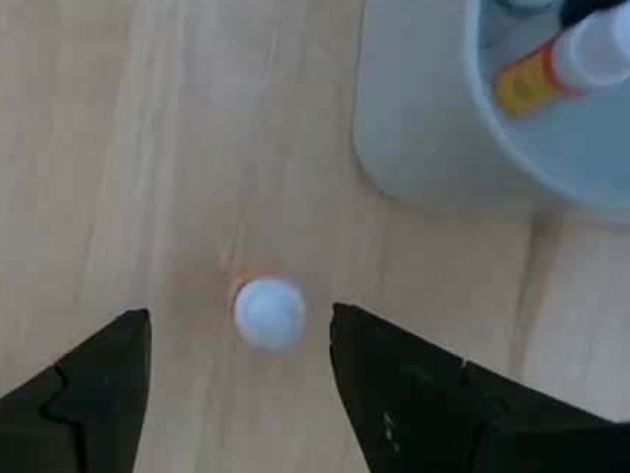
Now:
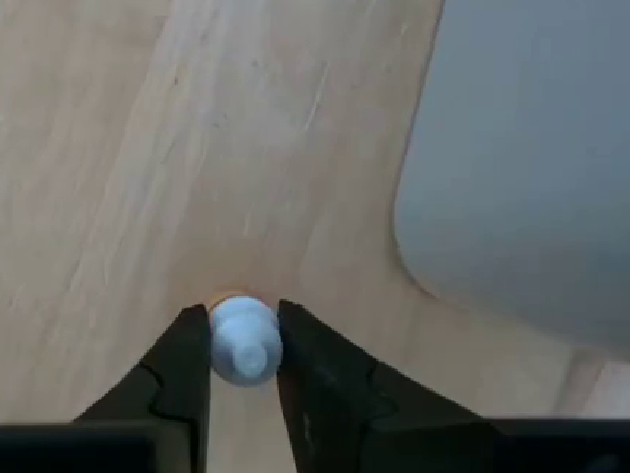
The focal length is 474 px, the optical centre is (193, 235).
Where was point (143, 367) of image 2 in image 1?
on the gripper
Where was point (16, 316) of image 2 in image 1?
[51, 276]
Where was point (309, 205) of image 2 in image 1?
[280, 144]
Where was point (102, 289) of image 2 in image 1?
[117, 243]
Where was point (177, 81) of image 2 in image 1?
[151, 58]
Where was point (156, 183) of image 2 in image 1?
[148, 147]
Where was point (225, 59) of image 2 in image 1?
[189, 32]
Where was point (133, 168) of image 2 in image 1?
[126, 139]
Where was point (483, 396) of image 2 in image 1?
[457, 285]
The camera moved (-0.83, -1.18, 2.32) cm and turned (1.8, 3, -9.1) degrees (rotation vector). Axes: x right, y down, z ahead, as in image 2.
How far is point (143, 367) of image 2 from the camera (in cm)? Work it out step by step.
Same point in image 1: it moves with the camera, so can't triangulate
Estimated depth ≈ 7.5 cm
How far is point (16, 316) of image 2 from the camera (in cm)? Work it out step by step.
Same point in image 1: (51, 276)
Lens distortion: small
With the camera's turn undone = (51, 276) rotated by (-1.8, -3, 9.1) degrees = (17, 266)
Parallax in y = 266 - 316 = -50 px
Pixels from centre = 266 - 235 = 31 px
Depth = (focal length * move down - pixels from centre * move ahead) / parallax = (474 * (-1.18) - 31 * 2.32) / (-50) = (-559.32 - 71.92) / (-50) = -631.24 / (-50) = 12.6 cm
